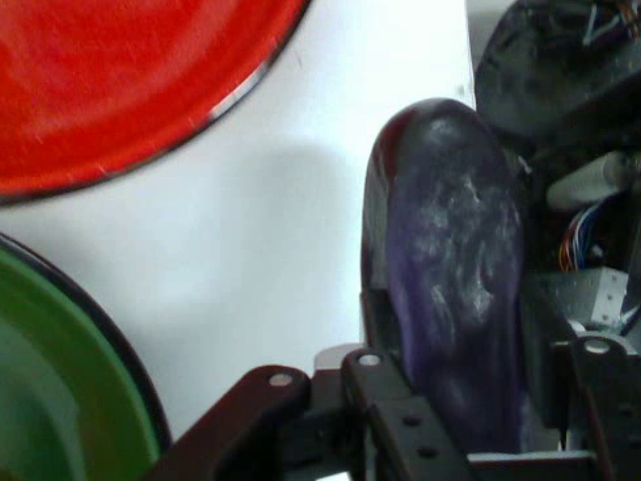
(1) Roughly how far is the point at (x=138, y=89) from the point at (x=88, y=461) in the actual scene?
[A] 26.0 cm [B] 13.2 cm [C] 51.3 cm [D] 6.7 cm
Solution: B
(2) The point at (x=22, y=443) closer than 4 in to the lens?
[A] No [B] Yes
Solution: A
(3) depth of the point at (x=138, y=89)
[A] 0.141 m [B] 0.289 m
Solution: B
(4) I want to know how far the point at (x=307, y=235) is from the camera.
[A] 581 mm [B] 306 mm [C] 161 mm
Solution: B
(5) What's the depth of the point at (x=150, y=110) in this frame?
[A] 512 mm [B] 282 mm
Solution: B
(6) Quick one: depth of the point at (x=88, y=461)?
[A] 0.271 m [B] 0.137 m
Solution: A
